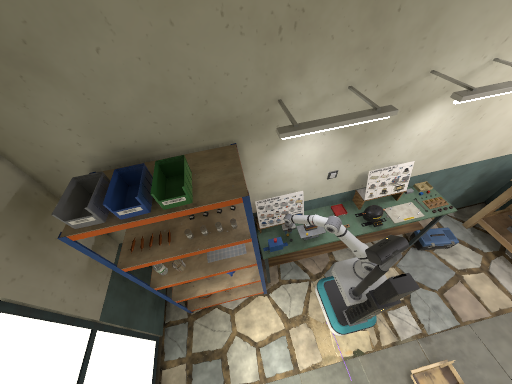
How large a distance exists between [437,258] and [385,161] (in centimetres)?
166.1

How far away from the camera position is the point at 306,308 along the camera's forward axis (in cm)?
221.7

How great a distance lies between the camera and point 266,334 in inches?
82.30

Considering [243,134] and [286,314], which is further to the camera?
[286,314]

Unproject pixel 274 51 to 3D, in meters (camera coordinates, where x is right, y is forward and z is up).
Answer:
(0.088, 0.952, 0.665)

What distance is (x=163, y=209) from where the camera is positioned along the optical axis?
0.972 meters

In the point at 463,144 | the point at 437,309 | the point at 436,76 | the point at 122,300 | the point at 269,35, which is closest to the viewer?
the point at 269,35

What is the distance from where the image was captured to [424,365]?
183.4cm

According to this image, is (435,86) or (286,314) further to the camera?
(286,314)

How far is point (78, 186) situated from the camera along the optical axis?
40.33 inches

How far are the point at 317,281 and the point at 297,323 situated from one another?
50.6 centimetres

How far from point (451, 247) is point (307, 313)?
1.993 metres

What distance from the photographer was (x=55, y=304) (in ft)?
3.743

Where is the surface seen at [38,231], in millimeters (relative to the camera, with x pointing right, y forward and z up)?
(-1229, 1137, -223)

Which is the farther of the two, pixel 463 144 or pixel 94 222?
pixel 463 144

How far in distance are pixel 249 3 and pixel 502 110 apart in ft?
6.900

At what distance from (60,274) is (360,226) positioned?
2.252m

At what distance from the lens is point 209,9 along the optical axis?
79.8cm

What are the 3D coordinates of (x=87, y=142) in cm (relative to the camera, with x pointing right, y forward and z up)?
(-90.6, 108.1, 26.6)

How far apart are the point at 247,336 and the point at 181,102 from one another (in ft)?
7.411

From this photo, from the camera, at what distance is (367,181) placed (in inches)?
69.05

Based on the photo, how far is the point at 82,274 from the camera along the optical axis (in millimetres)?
1357

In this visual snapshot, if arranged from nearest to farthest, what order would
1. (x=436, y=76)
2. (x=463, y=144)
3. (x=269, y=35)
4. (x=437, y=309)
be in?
(x=269, y=35) < (x=436, y=76) < (x=463, y=144) < (x=437, y=309)
